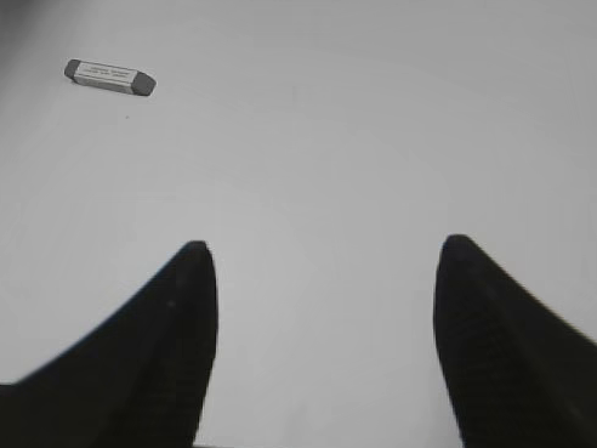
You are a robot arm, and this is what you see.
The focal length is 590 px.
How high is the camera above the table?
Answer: It's 34.9 cm up.
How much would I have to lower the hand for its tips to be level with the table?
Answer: The drop is 23.2 cm.
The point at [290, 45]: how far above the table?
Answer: It's 0.0 cm up.
